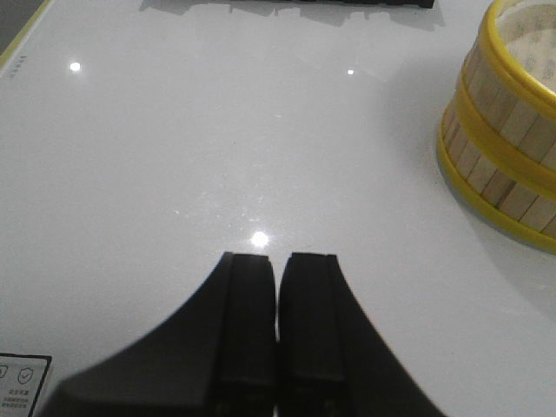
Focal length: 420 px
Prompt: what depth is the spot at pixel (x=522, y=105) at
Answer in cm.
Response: 29.9 cm

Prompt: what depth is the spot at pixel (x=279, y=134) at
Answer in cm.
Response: 43.9 cm

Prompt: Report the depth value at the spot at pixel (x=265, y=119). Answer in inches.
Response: 17.8 in

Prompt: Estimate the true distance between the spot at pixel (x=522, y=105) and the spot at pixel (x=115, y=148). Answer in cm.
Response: 35.3 cm

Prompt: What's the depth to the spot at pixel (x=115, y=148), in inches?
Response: 16.6 in

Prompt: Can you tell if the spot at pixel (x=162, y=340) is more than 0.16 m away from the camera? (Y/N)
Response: N

